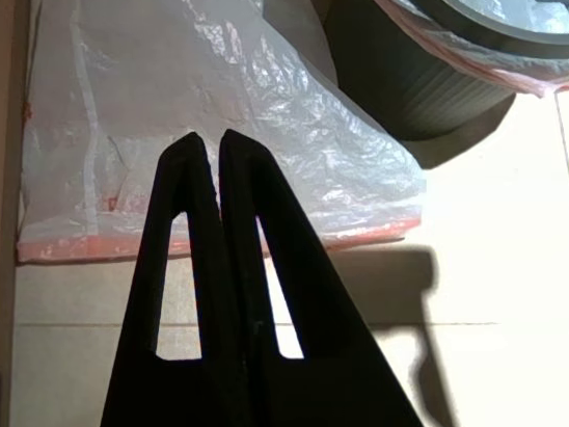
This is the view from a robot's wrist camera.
Camera-to-spot at [64, 72] range?
66.6 cm
Need depth of the spot at [30, 139] from the camera.
68.6 cm
i need the depth for the spot at [366, 143]
69.8 cm
Range to the spot at [283, 61]?
66.6 cm
I want to know how far the spot at [190, 123] is from the camera.
68.2 cm
